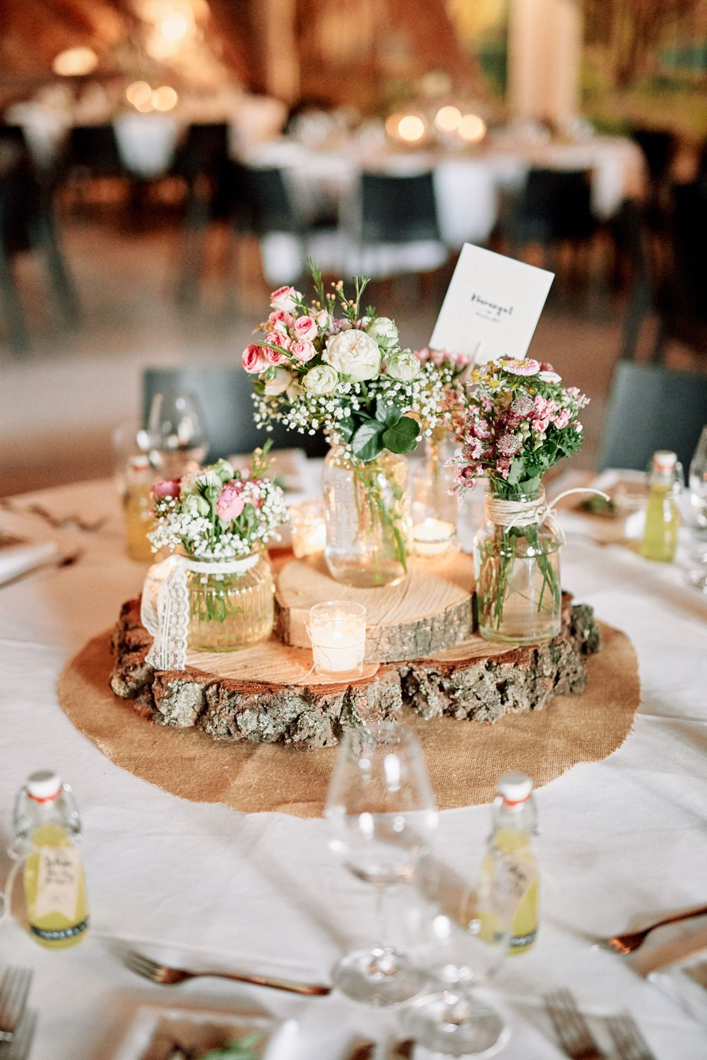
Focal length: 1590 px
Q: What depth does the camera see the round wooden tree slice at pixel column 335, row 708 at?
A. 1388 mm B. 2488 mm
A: A
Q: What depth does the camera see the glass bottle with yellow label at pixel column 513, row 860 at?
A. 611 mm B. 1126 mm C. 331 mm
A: B
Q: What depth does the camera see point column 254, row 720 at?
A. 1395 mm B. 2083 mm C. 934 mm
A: A
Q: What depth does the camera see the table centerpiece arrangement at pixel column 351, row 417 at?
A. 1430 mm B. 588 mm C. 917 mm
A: A
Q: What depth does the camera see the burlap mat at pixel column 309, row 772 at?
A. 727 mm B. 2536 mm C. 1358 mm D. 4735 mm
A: C
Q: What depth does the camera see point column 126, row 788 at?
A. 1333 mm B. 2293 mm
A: A
